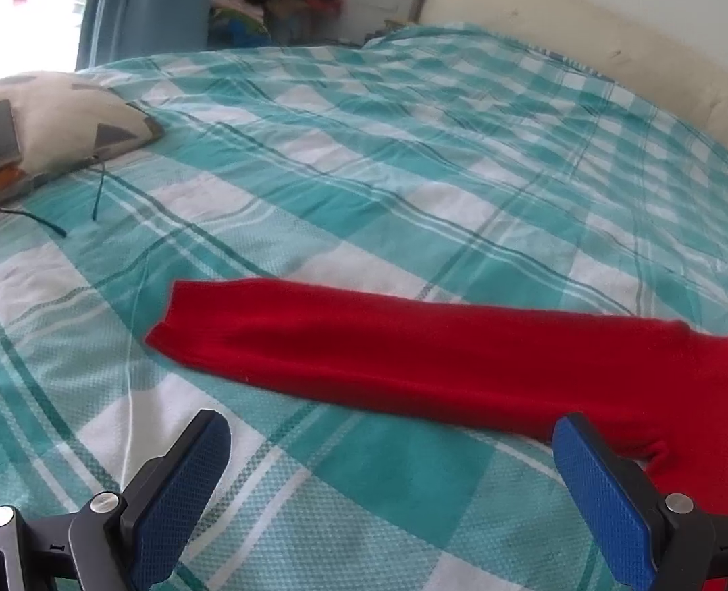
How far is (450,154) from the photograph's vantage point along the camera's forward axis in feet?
1.794

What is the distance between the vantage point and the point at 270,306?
254mm

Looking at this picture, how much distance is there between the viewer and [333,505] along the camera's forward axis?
0.171 metres

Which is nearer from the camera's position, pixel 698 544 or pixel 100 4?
pixel 698 544

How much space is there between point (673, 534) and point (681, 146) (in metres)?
1.477

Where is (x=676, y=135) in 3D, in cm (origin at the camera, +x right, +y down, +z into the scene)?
(102.9, -54.0, 102.9)

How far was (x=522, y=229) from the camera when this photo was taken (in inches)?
15.86

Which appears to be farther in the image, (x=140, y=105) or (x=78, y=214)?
(x=140, y=105)

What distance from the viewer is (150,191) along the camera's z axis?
344 millimetres

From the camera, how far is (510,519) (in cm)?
17.5

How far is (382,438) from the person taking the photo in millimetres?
205

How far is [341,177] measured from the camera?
0.422 metres

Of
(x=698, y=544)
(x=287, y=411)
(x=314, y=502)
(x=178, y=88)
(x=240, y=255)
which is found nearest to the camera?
(x=698, y=544)

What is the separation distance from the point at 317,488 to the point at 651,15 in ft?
6.218

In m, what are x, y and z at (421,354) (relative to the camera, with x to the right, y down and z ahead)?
(0.034, 0.035, 0.247)

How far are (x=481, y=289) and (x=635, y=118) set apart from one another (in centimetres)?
123.4

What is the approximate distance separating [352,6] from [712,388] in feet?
7.253

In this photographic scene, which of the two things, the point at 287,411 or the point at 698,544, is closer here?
the point at 698,544

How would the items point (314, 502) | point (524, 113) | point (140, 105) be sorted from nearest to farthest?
point (314, 502) → point (140, 105) → point (524, 113)

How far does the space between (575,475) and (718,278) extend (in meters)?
0.632

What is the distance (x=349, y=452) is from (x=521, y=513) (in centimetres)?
9.3

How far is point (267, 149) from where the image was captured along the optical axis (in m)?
0.450

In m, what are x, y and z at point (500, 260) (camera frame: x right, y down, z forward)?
(0.118, -0.030, 0.348)
